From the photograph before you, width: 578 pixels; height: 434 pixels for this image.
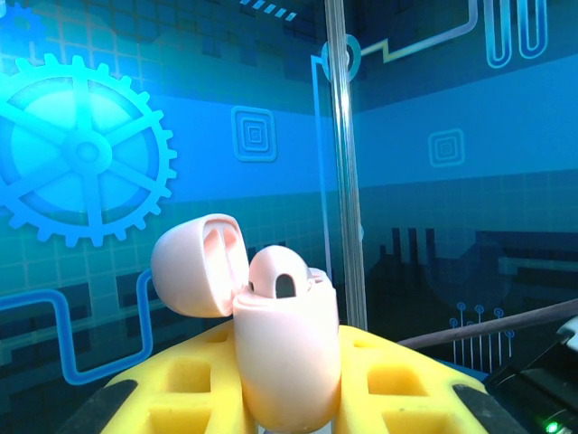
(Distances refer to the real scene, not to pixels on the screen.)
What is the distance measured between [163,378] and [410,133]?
829 millimetres

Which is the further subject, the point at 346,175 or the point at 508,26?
the point at 346,175

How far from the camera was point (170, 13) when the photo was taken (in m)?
0.629

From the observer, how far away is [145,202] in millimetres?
595

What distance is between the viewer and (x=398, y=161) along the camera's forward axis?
0.831 meters

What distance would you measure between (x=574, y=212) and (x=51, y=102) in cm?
85.8

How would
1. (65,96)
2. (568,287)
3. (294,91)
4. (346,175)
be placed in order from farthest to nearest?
(346,175), (294,91), (568,287), (65,96)

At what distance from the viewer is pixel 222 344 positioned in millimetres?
73

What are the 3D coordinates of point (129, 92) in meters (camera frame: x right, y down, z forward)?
(-0.265, -0.206, 0.580)

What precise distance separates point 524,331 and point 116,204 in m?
0.780

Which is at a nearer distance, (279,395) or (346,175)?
(279,395)

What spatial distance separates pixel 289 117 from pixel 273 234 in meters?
0.274

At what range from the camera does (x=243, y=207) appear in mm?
730

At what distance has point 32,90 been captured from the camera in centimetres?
49.0

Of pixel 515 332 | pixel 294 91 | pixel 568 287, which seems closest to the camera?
pixel 568 287

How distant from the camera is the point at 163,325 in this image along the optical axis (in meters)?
0.608

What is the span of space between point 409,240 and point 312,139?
0.339 meters

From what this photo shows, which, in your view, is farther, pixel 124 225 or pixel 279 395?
pixel 124 225

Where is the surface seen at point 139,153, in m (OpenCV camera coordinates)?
(-0.252, -0.106, 0.590)

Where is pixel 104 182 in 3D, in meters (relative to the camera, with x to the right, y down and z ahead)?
(-0.291, -0.054, 0.551)

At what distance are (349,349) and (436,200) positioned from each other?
0.772m

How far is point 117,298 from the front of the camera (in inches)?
22.05

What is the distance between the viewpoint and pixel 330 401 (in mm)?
61
